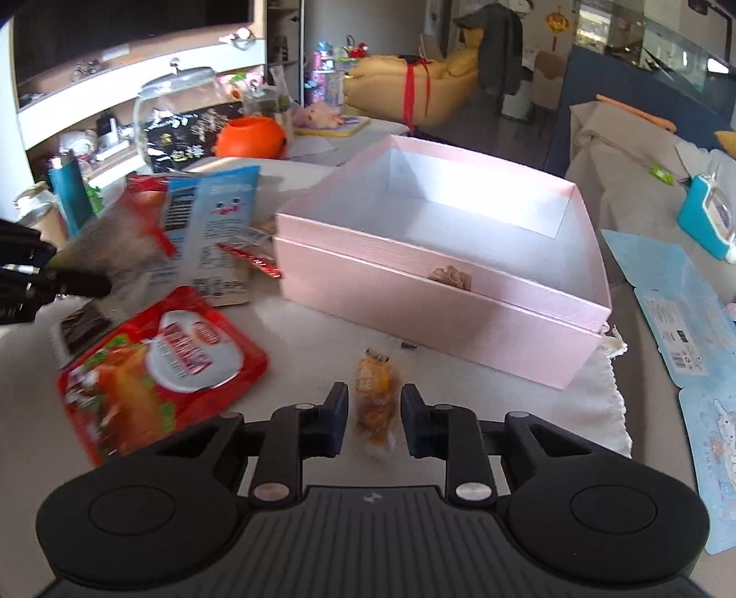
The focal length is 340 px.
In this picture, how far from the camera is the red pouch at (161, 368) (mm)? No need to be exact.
168 mm.

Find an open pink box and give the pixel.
(442, 295)

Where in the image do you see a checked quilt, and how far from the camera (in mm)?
Checked quilt not visible.

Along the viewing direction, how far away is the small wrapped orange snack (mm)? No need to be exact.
170 mm.

